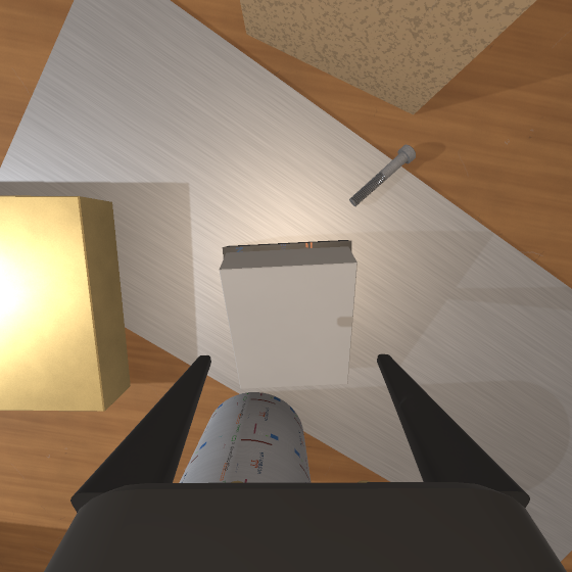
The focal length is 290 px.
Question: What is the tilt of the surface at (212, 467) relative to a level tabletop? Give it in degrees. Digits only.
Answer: 88

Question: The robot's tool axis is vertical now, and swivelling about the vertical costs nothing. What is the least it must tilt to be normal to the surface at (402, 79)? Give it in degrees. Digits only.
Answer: 90

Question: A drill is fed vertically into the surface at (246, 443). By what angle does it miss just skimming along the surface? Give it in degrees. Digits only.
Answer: 2

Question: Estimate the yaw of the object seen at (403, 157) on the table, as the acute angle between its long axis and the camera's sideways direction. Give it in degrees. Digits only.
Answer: 42

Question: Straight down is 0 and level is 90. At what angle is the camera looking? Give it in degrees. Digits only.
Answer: 10

